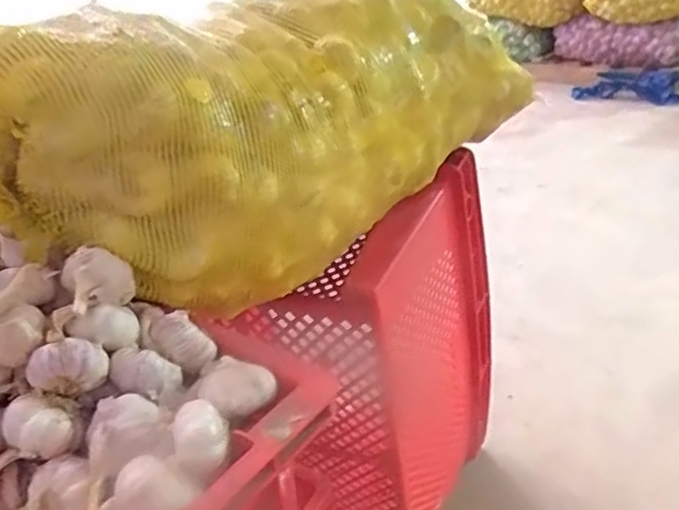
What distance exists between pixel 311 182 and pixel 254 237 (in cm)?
7.4

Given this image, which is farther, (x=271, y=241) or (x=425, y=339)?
(x=425, y=339)

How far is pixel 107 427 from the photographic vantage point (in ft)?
1.273

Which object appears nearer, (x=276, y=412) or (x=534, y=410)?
(x=276, y=412)

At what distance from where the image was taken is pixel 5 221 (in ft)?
1.545

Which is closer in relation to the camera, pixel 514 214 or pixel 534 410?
pixel 534 410

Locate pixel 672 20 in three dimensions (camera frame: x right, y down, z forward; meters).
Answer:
(1.323, -0.930, 2.455)

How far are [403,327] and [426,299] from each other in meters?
0.066

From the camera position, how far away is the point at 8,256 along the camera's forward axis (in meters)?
0.450

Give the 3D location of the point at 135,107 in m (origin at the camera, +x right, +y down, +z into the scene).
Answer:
(-0.143, -0.103, 0.423)

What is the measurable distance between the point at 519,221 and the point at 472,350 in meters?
1.077

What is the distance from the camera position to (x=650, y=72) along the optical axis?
2.573 m

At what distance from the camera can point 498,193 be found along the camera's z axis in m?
2.091

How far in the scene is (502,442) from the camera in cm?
115.8

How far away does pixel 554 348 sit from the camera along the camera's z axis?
1.342m

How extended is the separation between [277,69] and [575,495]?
35.18 inches

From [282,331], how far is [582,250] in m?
1.217

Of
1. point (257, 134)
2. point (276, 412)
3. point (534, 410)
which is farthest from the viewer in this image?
point (534, 410)

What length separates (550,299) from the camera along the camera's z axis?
58.10 inches

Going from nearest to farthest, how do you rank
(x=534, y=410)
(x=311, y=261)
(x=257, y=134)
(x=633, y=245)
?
(x=257, y=134) < (x=311, y=261) < (x=534, y=410) < (x=633, y=245)

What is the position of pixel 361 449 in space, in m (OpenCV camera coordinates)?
(0.029, 0.256, 0.783)

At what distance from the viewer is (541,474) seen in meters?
1.082

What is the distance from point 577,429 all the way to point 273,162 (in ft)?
3.059
